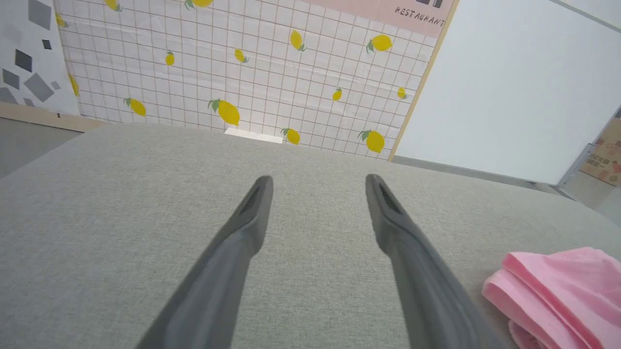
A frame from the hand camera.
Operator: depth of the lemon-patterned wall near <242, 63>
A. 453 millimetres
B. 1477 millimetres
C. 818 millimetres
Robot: C
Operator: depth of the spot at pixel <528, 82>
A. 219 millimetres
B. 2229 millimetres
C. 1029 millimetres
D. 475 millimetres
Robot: C
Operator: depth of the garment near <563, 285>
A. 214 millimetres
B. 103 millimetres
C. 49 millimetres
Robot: A
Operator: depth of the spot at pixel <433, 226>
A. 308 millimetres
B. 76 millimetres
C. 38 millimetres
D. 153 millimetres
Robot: A
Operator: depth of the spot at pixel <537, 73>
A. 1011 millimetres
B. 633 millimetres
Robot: A
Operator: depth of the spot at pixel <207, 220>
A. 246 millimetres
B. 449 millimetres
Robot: A
